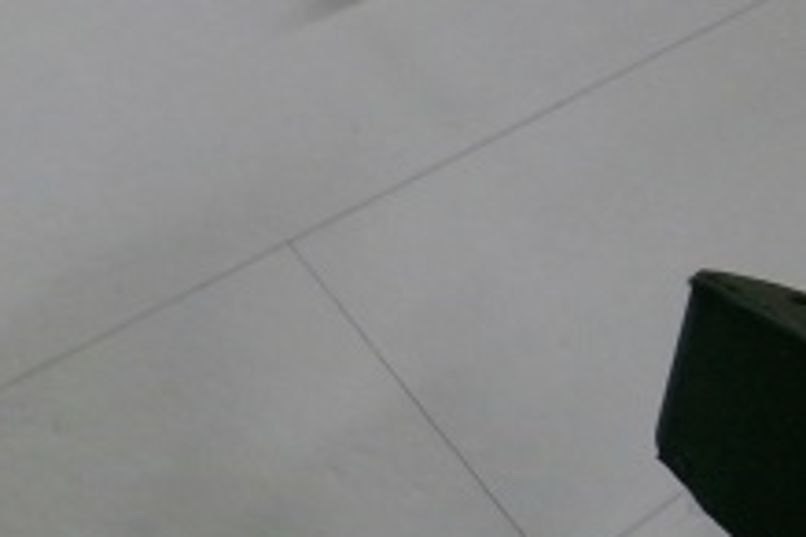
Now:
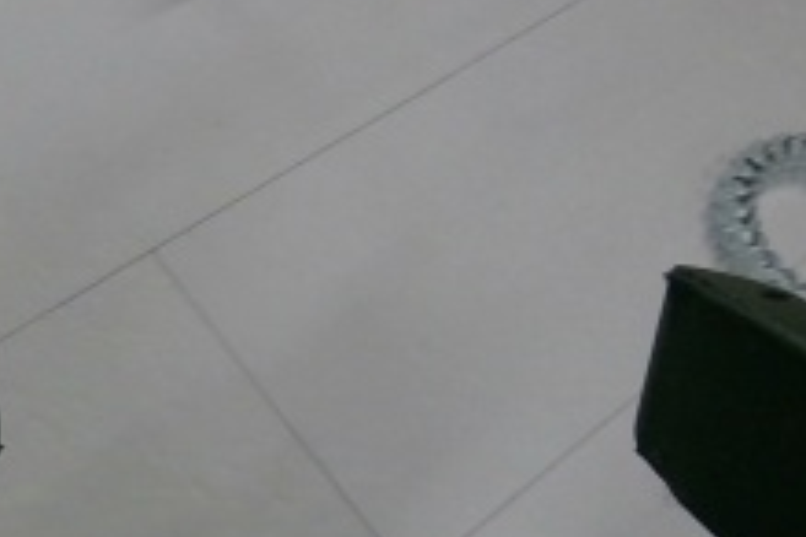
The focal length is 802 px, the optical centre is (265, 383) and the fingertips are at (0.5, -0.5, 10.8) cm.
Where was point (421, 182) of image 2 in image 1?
[562, 186]
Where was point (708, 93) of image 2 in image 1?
out of view
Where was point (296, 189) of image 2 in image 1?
[434, 190]
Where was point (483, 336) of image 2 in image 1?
[630, 337]
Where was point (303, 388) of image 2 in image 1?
[441, 378]
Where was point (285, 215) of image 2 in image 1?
[423, 213]
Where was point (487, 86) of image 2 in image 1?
[631, 98]
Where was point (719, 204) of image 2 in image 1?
out of view
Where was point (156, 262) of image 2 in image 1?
[292, 253]
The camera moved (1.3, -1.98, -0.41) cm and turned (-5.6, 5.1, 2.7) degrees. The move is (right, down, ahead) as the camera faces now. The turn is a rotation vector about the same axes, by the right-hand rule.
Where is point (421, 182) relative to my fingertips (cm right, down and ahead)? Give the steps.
Same point in image 1: (562, 186)
Lens distortion: small
Corrected for the turn = (562, 186) rotated by (5.6, -5.1, -2.7) degrees = (479, 95)
Disparity in y = 95 - 182 = -87 px
Pixels from centre = 95 - 383 = -288 px
Depth = (focal length · move down - pixels from centre · move ahead) / disparity = (802 · (-1.98) - (-288) · (-0.41)) / (-87) = (-1587.96 - 118.08) / (-87) = -1706.04 / (-87) = 19.6 cm
Right of the camera = (x - centre x) · depth / focal length = (421 - 265) · 19.6 / 802 = 3.8 cm
Down from the camera = (y - centre y) · depth / focal length = (182 - 383) · 19.6 / 802 = -4.9 cm
From the fingertips = (right, down, depth) - fingertips = (3.8, -4.9, 19.6) - (0.5, -0.5, 10.8) = (3.3, -4.4, 8.8) cm
Between the fingers? no
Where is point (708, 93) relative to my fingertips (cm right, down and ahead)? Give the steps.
Same point in image 1: out of view, so can't triangulate
Estimated depth ≈ 21.1 cm
Right of the camera ≈ 11.8 cm
Down from the camera ≈ -7.7 cm
From the fingertips = (right, down, depth) - fingertips = (11.8, -7.7, 21.1) - (0.5, -0.5, 10.8) = (11.3, -7.2, 10.3) cm
Between the fingers? no
